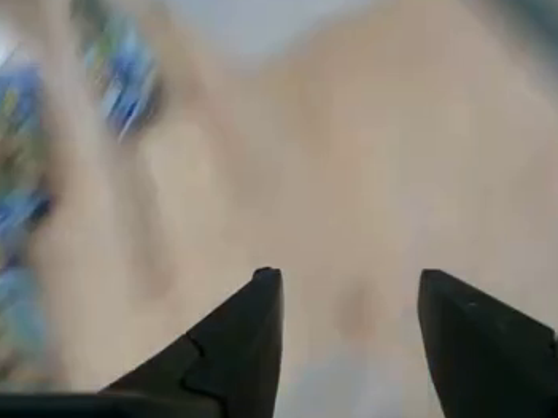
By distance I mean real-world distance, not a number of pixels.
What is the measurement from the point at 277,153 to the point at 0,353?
174 millimetres

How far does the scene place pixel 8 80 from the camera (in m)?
0.38

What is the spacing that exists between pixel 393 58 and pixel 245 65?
88 millimetres

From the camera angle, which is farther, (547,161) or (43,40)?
(43,40)

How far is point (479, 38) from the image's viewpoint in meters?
0.23

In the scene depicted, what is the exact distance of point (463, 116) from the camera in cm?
22.2

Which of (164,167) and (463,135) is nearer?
(463,135)

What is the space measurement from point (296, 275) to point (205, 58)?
15.6cm

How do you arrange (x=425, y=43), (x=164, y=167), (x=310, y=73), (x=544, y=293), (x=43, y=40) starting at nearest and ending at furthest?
(x=544, y=293), (x=425, y=43), (x=310, y=73), (x=164, y=167), (x=43, y=40)

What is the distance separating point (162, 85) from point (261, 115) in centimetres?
8.2

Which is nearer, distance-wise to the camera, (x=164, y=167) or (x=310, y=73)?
(x=310, y=73)

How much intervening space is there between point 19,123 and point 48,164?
1.38 inches

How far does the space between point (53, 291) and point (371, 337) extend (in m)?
0.19

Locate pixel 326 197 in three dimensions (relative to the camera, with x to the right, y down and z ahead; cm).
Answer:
(2.2, -0.5, 23.9)

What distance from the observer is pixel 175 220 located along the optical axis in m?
0.28

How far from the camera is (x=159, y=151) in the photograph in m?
0.30

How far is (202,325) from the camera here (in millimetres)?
78

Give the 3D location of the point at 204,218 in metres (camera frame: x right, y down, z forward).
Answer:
(-0.038, 0.005, 0.267)

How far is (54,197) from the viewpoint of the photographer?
32.8 cm

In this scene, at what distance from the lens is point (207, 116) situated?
294 millimetres

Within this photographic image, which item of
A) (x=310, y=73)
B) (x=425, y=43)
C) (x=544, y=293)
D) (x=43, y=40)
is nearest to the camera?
(x=544, y=293)

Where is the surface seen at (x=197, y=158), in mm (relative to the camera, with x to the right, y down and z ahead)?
(-44, -28, 285)

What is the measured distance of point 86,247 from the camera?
0.30 m
